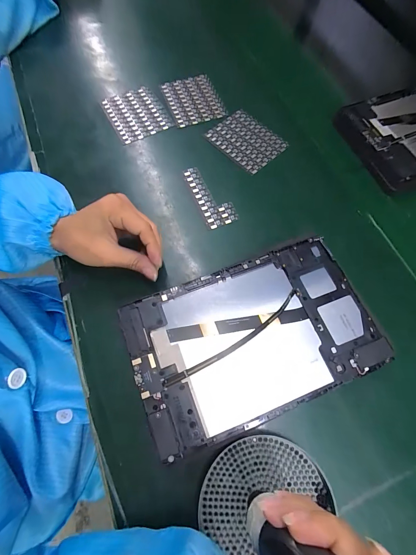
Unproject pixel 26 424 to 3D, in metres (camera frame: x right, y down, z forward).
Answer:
(-0.198, 0.160, 0.300)

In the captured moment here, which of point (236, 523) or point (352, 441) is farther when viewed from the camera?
point (352, 441)

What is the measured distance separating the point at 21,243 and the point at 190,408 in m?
0.227

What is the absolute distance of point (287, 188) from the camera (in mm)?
369

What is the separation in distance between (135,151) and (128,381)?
0.310 m

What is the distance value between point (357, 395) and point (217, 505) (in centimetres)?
16.7

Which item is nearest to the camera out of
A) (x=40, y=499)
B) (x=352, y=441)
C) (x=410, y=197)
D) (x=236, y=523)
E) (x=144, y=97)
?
(x=236, y=523)

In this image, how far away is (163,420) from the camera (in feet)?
0.810

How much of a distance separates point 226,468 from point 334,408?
118mm

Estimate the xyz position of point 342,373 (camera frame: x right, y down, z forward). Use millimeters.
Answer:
(128, 92, 263)

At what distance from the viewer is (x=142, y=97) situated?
43.0cm

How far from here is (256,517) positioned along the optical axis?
0.179 m

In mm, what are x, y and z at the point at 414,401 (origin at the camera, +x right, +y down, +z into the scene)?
(209, 125, 279)

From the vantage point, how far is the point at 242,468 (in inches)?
9.95

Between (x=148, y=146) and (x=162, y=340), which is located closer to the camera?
(x=162, y=340)

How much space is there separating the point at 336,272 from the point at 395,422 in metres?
0.159

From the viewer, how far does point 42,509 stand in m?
0.315

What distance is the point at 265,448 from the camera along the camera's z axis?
0.259 metres

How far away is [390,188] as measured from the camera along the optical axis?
373 millimetres

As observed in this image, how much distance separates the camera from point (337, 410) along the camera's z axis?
270 millimetres

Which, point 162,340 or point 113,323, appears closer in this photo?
point 162,340

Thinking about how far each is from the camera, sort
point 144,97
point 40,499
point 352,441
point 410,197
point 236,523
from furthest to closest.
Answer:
point 144,97, point 410,197, point 40,499, point 352,441, point 236,523

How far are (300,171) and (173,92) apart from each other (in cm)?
24.2
